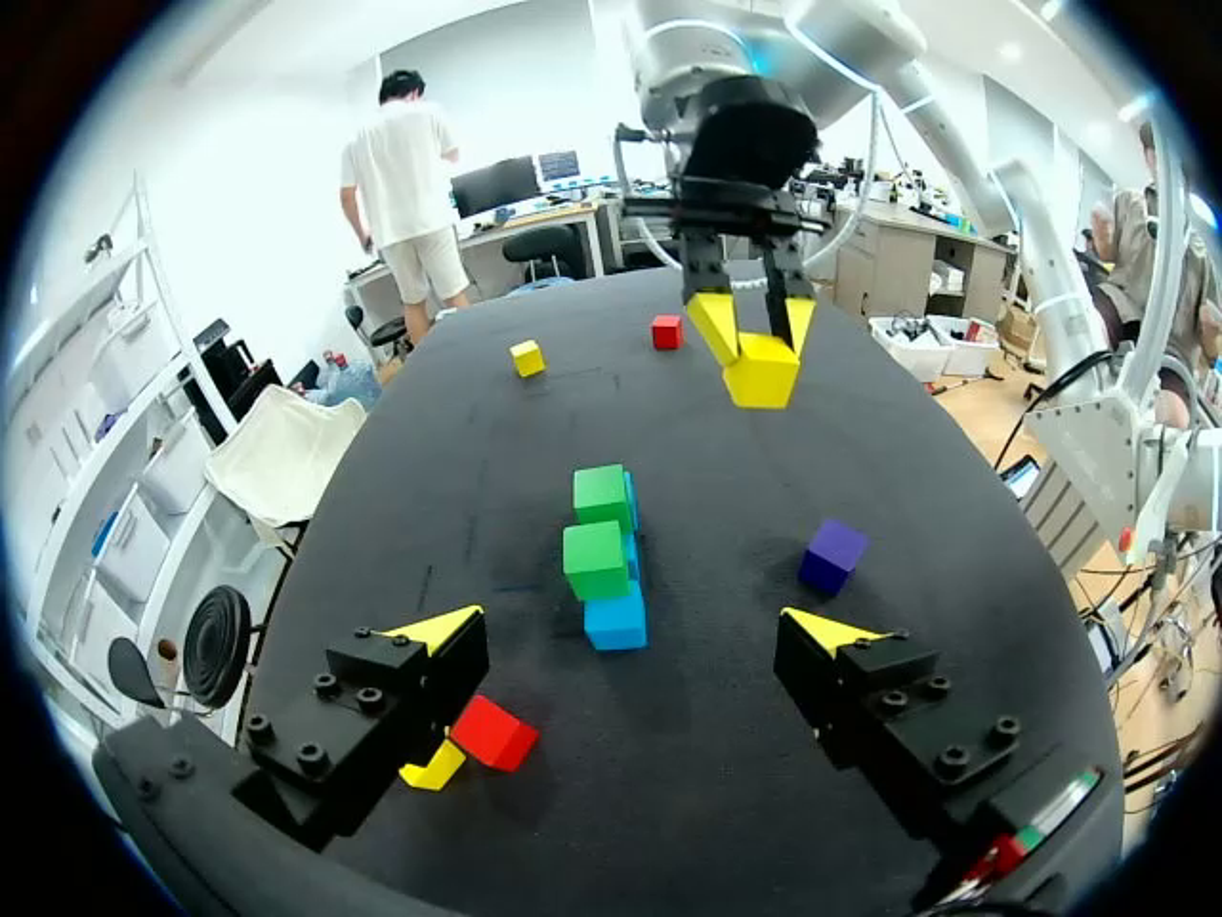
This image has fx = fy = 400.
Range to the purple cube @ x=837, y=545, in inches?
Approx. 8.5 inches
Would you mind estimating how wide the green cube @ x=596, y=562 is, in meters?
Approx. 0.032 meters
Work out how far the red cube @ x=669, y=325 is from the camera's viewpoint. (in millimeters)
Approx. 446 millimeters
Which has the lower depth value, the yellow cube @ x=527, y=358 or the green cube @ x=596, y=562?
The green cube
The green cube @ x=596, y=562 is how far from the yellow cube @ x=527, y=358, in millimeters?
Approx. 328 millimeters
